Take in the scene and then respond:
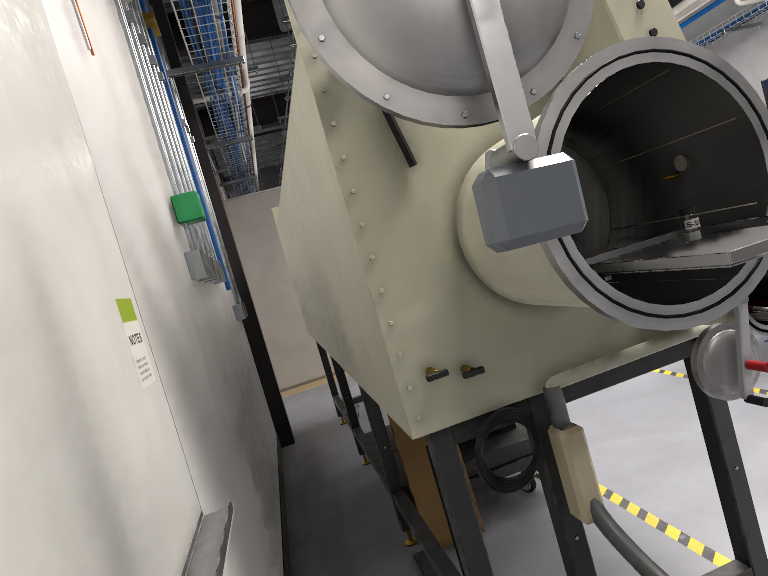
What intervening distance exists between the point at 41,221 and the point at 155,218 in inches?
39.16

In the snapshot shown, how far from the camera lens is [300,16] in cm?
69.4

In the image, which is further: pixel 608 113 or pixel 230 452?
pixel 230 452

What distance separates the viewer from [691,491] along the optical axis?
2096 millimetres

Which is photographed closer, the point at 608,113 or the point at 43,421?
the point at 43,421

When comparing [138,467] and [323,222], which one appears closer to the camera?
[138,467]

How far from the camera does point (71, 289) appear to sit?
27.53 inches

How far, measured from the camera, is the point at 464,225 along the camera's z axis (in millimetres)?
1151

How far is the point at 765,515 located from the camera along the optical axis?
1.836m

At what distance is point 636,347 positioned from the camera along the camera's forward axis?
1236 millimetres

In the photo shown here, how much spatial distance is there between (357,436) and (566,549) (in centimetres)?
199.2

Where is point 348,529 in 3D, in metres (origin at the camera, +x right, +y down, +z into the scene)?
(-0.174, 1.183, 2.587)

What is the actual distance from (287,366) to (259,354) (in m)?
2.406

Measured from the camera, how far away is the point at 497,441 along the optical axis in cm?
248.9

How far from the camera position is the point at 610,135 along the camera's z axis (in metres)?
1.128

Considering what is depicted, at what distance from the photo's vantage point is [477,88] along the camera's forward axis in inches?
28.88

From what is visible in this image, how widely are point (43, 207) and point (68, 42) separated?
707mm

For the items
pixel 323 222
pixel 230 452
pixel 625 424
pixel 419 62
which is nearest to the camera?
pixel 419 62

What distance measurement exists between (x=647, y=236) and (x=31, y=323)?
3.666 ft

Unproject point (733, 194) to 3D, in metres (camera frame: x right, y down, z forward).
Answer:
(0.620, -0.166, 0.937)

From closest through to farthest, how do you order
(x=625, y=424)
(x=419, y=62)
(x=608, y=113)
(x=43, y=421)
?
(x=43, y=421) → (x=419, y=62) → (x=608, y=113) → (x=625, y=424)

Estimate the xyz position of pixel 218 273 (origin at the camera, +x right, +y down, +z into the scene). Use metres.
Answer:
(-0.827, -0.072, 2.637)

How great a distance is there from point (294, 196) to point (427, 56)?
4.993 feet
